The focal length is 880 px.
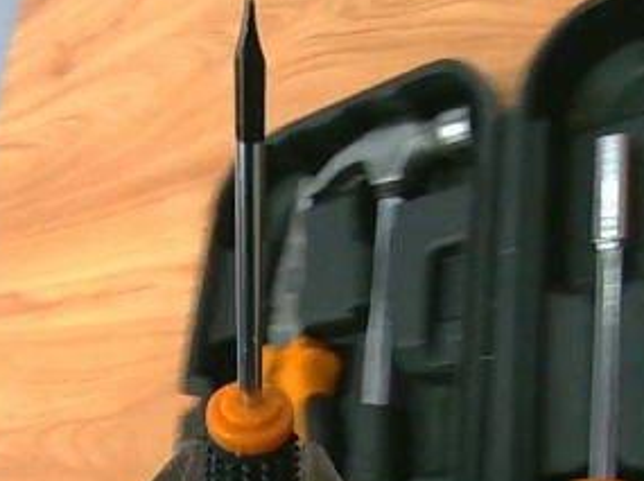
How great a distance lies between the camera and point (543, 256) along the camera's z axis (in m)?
0.26

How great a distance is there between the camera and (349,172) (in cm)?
34.1

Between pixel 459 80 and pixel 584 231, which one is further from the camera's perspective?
pixel 459 80

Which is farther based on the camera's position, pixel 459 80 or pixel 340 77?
pixel 340 77

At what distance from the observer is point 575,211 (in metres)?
0.27

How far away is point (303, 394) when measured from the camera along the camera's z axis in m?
0.32

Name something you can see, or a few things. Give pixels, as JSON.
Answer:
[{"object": "thin screwdriver", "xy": [247, 272]}]

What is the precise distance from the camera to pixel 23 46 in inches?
27.58

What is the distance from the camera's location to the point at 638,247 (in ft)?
0.82

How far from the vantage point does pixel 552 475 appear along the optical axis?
0.24m

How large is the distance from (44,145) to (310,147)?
320 millimetres

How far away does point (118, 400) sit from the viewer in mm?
449

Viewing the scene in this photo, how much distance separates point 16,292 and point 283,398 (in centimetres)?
50.5

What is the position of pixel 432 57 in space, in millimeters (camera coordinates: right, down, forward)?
(44, -72, 363)

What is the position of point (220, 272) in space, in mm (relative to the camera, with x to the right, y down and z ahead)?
(-42, 14, 367)

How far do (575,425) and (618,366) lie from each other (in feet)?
0.07

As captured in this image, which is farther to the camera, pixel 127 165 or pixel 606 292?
pixel 127 165

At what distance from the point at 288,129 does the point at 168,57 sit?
191mm
